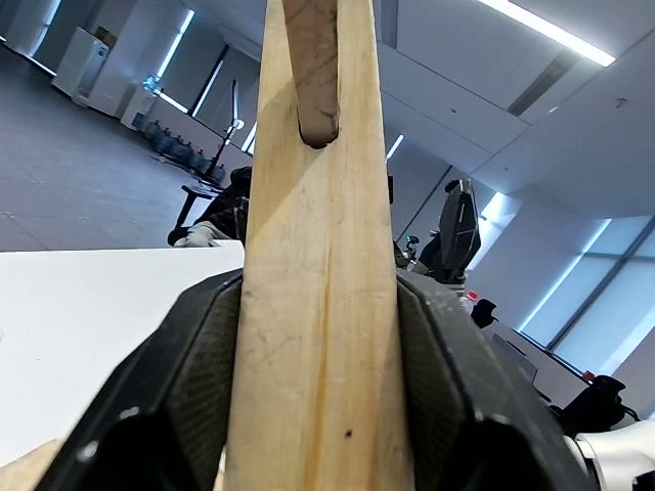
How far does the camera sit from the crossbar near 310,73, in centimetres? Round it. 8 centimetres
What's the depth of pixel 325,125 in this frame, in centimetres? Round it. 9 centimetres
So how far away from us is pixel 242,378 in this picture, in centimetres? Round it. 7 centimetres
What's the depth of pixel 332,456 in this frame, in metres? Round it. 0.06 metres
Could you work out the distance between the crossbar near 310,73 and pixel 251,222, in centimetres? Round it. 4 centimetres
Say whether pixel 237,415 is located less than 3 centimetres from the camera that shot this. no
